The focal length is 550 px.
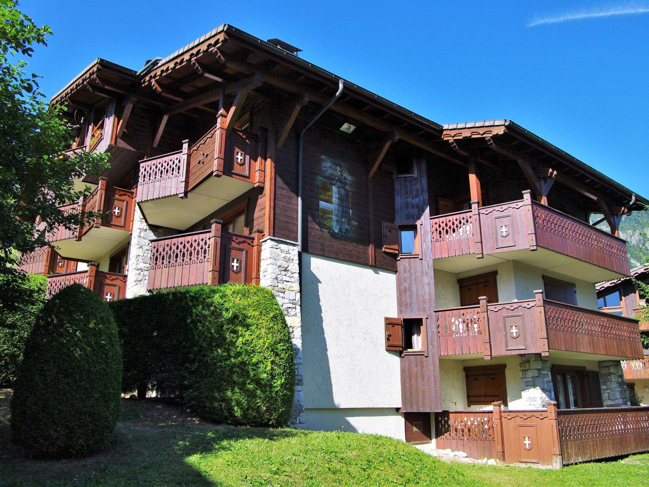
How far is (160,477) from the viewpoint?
27.0 ft

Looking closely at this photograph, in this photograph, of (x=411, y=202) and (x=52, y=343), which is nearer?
(x=52, y=343)

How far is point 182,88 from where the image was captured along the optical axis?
1645 cm

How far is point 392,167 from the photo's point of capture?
18.7 m

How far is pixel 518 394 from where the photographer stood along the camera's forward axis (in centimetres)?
1625

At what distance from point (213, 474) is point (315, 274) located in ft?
24.2

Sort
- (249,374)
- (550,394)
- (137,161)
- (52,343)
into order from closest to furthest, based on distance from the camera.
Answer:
(52,343) < (249,374) < (550,394) < (137,161)

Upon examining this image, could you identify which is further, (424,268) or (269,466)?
(424,268)

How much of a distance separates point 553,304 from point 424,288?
3.71 m

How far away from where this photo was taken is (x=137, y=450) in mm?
9414

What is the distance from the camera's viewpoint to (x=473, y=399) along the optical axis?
1745 cm

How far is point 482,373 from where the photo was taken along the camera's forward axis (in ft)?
56.5

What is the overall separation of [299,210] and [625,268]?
40.5 ft

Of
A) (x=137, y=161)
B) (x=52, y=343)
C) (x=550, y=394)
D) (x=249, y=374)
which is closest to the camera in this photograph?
(x=52, y=343)

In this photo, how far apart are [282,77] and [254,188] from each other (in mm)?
3141

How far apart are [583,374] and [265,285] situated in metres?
12.5

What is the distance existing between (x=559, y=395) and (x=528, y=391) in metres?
3.39

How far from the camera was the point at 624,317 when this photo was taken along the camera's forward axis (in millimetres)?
19000

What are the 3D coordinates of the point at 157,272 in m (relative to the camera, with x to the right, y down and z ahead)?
(-4.49, 0.78, 14.84)

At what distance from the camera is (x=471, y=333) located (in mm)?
15875

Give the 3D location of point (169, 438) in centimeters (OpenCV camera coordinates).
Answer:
(-290, 364, 1028)

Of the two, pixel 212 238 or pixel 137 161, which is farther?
pixel 137 161

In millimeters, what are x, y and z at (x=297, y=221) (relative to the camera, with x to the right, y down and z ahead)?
(-746, -614, 15352)
